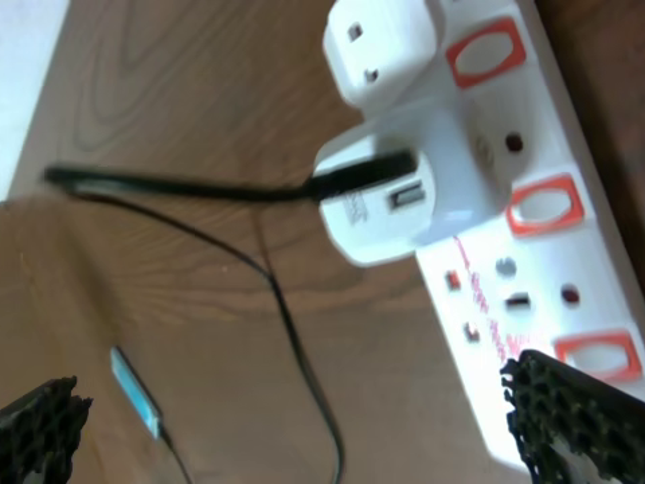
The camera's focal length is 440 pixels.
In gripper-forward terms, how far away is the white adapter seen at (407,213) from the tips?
6.0 cm

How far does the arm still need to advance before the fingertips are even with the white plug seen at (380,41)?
10.6 cm

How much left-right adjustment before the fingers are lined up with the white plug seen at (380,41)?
right 3.8 cm

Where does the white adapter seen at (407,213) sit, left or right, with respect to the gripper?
right

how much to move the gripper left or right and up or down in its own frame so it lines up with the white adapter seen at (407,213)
right 4.2 cm; up 2.1 cm

